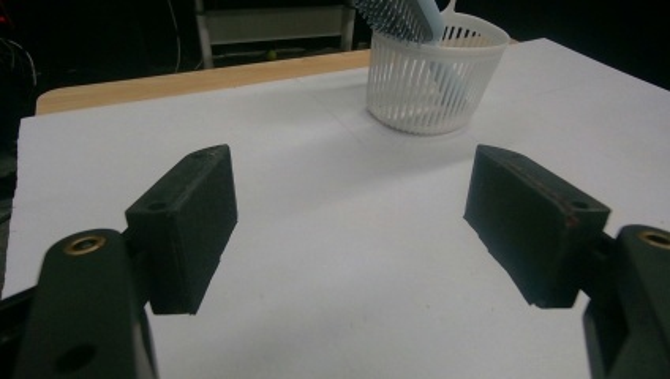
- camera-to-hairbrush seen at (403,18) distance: 27.6cm
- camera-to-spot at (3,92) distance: 126.9cm
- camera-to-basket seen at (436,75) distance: 31.3cm
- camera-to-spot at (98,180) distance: 26.8cm
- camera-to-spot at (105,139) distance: 30.7cm
